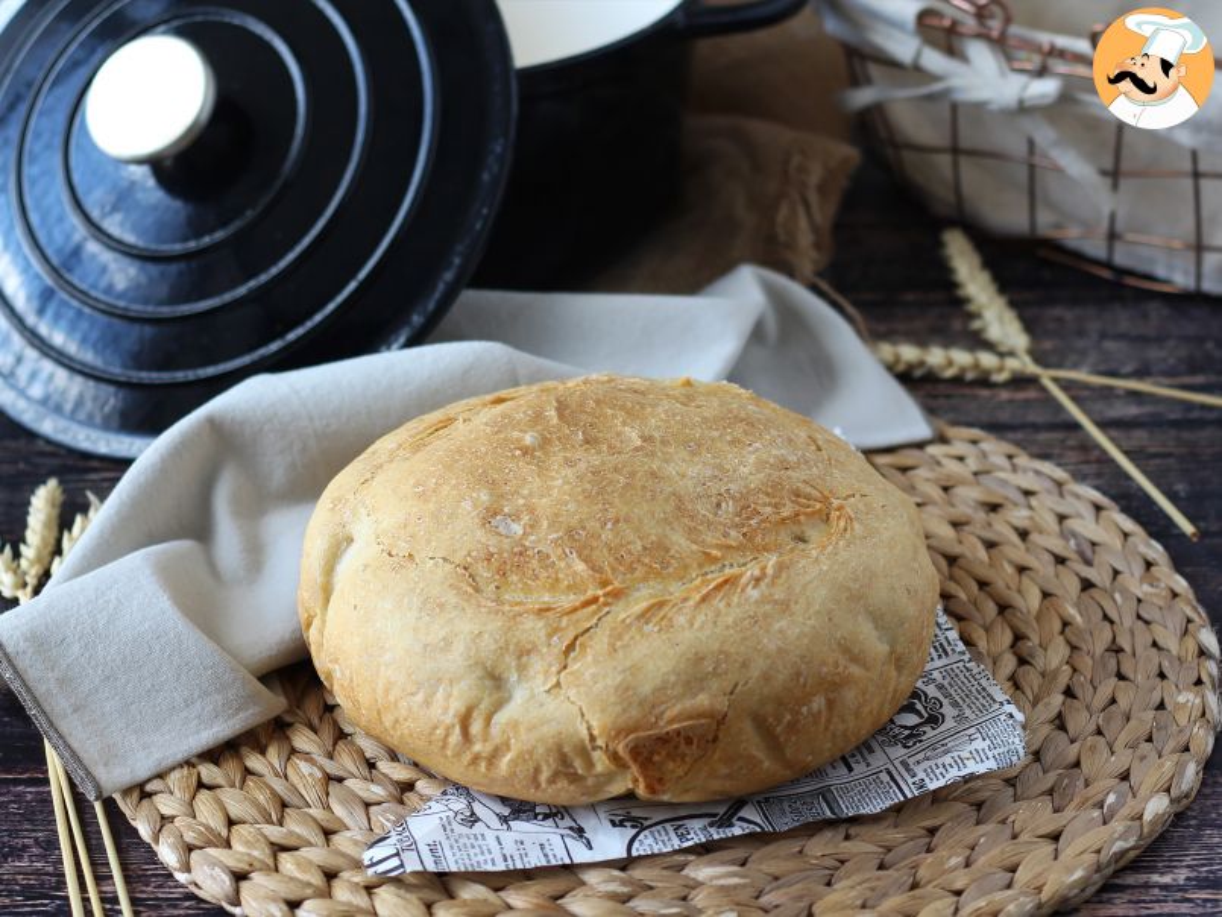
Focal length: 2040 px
Compute the depth of the round bread loaf in camera coordinates.
Options: 96 cm | 40 cm | 62 cm | 149 cm
Answer: 62 cm
Is the newspaper print paper at a shallower depth than the lid knob handle @ (x=151, y=99)?
Options: Yes | No
Answer: Yes
depth check: the surface at (x=1014, y=258) beyond the surface at (x=949, y=711)?
Options: Yes | No
Answer: Yes
Is the camera closer to the surface at (x=750, y=421) than to the wheat stalk @ (x=1019, y=345)?
Options: Yes | No
Answer: Yes
Compute the depth of the surface at (x=378, y=233) in camera coordinates.
Options: 231 cm | 77 cm | 44 cm | 133 cm
Answer: 77 cm
Can you measure the newspaper print paper @ (x=638, y=828) to the lid knob handle @ (x=151, y=99)?
Options: 54 cm | 33 cm
Answer: 33 cm
Now find how far the round bread loaf @ (x=617, y=591) is from the wheat stalk @ (x=1019, y=345).
Options: 58 cm | 32 cm | 193 cm | 105 cm
Answer: 32 cm
